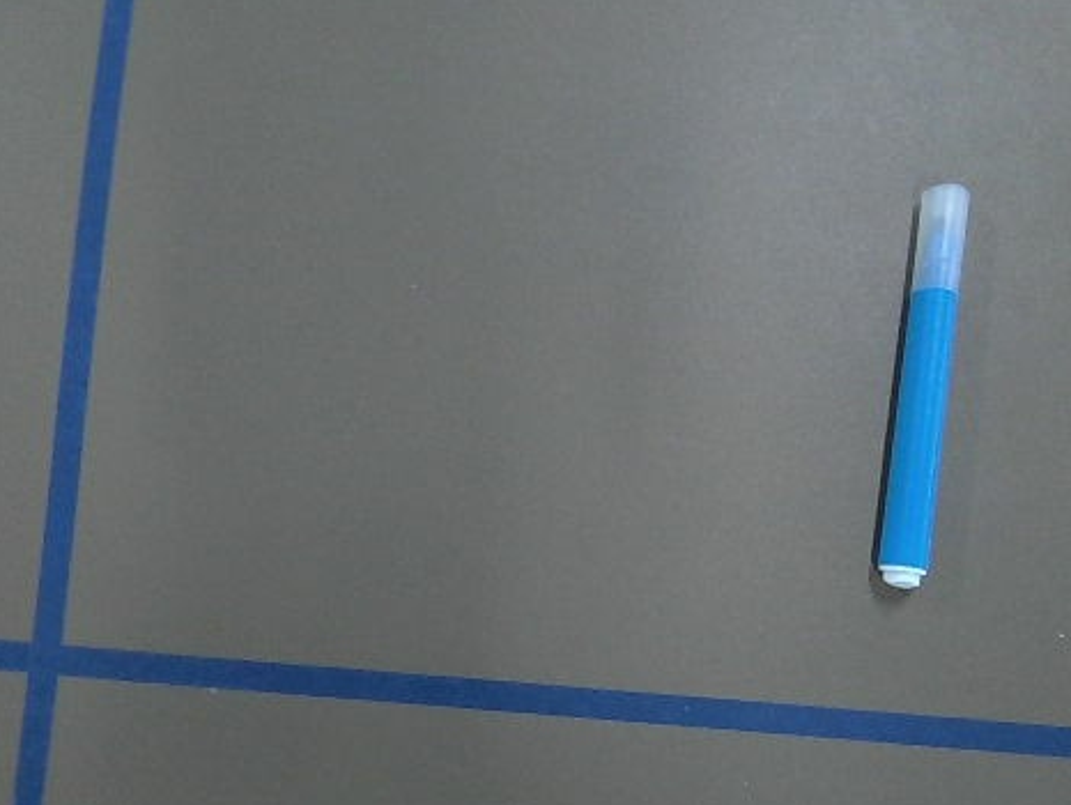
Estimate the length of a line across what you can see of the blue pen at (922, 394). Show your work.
Actual size ≈ 13.4 cm
Edges: (901, 588), (945, 185)
Apparent size = √((945 - 901)² + (588 - 185)²) = 405 px
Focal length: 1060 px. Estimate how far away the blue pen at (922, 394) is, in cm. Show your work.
Distance = focal length · actual size / apparent size = 1060 · 13.4 / 405 = 35.1 cm
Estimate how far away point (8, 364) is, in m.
0.361
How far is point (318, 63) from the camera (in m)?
0.369
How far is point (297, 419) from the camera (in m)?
0.358
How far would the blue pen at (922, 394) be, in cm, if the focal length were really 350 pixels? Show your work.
Distance = focal length · actual size / apparent size = 350 · 13.4 / 405 = 11.6 cm
